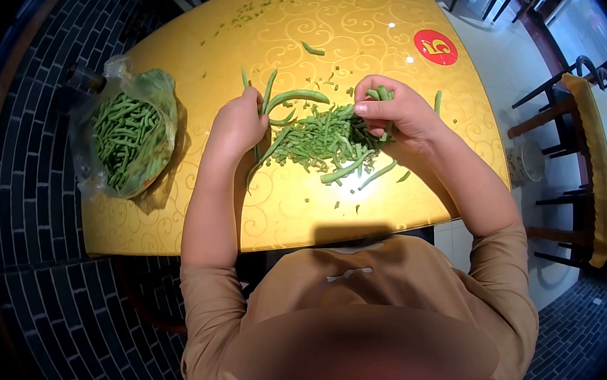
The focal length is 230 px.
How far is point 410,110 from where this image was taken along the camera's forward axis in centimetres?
22.0

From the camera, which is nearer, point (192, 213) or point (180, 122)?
point (192, 213)

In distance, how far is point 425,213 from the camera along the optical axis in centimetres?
31.9

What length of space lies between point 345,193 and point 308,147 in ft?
0.302

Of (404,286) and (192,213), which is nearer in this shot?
(404,286)

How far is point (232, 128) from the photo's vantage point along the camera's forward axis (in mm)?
285

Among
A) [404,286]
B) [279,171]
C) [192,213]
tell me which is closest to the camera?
[404,286]

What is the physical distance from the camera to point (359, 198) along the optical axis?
1.108 feet

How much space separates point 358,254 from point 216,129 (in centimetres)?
25.8

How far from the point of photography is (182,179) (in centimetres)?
40.4

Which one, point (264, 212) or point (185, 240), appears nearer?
point (185, 240)

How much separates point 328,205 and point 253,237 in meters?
0.138

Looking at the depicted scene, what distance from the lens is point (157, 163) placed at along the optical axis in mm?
360

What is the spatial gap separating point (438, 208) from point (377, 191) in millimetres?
107

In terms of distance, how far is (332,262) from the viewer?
0.929ft

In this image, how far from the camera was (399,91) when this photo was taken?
0.232 m

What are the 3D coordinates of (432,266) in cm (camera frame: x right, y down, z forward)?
(15.5, 9.2, 22.9)

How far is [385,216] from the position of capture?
0.331m

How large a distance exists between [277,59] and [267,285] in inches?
15.49

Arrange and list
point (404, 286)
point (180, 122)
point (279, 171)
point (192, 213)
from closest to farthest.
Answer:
point (404, 286) → point (192, 213) → point (279, 171) → point (180, 122)

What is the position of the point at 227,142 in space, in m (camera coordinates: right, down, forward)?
(-0.101, -0.064, 0.283)

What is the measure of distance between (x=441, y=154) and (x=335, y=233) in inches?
7.68

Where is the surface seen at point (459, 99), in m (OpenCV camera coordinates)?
(0.283, -0.167, 0.314)
